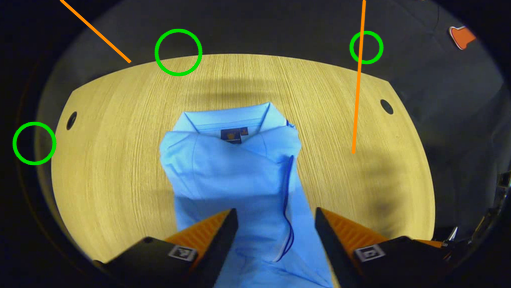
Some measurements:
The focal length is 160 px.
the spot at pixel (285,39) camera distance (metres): 0.272
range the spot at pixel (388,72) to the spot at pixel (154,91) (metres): 0.648
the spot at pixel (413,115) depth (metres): 0.345
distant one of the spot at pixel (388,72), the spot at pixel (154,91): spot at pixel (388,72)
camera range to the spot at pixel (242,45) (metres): 0.292
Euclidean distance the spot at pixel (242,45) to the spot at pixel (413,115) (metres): 0.594
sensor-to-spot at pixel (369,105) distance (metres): 0.318
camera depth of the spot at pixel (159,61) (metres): 0.293
